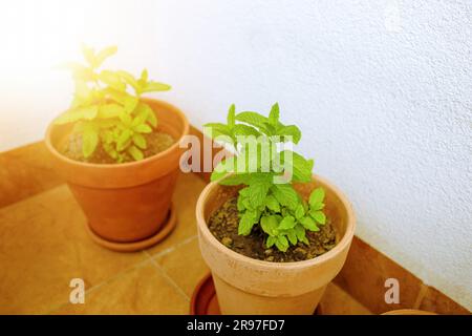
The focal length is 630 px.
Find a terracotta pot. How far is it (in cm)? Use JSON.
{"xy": [272, 276], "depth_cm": 81.4}
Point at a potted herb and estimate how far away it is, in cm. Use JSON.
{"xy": [270, 222], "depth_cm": 85.7}
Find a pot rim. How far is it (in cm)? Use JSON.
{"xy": [278, 265], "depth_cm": 80.9}
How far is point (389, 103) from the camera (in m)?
0.879
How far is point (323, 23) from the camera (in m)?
0.911
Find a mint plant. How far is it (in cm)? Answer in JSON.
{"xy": [267, 177], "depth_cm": 83.7}
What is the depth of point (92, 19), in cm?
118.8
